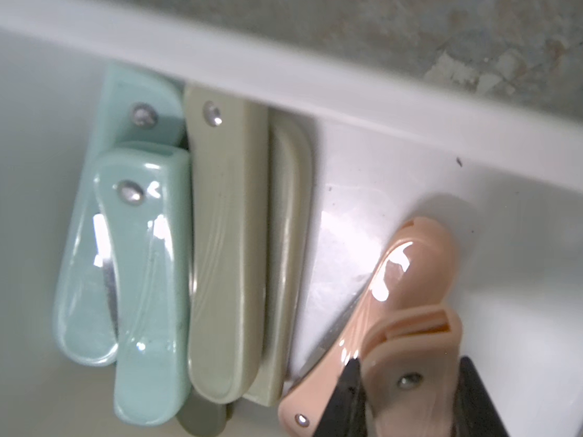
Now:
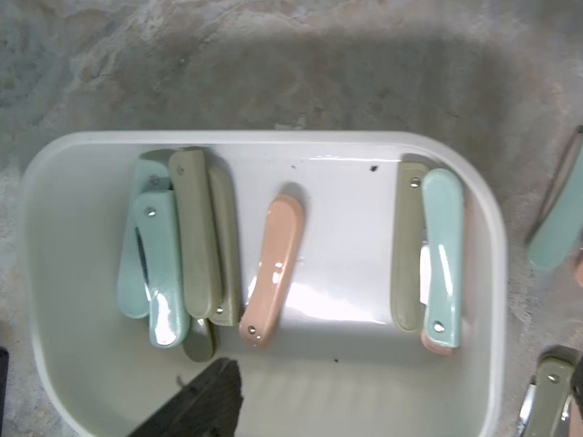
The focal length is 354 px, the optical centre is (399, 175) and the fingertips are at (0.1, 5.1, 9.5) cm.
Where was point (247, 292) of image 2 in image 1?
[305, 352]
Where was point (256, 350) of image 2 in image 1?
out of view
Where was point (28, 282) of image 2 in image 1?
out of view
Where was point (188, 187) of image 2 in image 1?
[224, 155]
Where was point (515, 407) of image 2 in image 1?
out of view
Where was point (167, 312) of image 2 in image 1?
[152, 372]
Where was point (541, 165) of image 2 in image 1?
out of view
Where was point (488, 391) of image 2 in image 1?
out of view
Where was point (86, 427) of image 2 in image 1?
out of view
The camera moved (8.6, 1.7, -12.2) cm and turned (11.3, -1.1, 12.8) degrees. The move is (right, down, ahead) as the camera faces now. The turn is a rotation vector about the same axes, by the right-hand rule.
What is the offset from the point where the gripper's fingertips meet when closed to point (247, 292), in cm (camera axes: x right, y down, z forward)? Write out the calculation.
Match in image 1: (305, 352)
Lens distortion: small
Without the rotation = (305, 352) rotated by (-11.3, 1.1, -12.8) degrees = (355, 468)
Parallax in y = 468 − 292 = 176 px
Pixels from centre = 468 − 175 = 293 px
Depth = (focal length × move down − pixels from centre × move ahead) ÷ parallax = (354 × 1.7 − 293 × (-12.2)) ÷ 176 = (601.8 − (-3574.6)) ÷ 176 = 4176.4 ÷ 176 = 23.7 cm
Right of the camera ≈ -10.2 cm
Down from the camera ≈ 7.3 cm
Offset = (right, down, depth) − fingertips = (-10.2, 7.3, 23.7) − (0.1, 5.1, 9.5) = (-10.3, 2.2, 14.2) cm
Would closing now pinch that exact spot? no
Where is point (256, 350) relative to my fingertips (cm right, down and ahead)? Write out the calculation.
Match in image 1: out of view, so can't triangulate
Depth by eye ≈ 23.3 cm
Right of the camera ≈ -9.4 cm
Down from the camera ≈ 10.8 cm
Offset = (right, down, depth) − fingertips = (-9.4, 10.8, 23.3) − (0.1, 5.1, 9.5) = (-9.5, 5.7, 13.8) cm
Would closing now pinch that exact spot? no
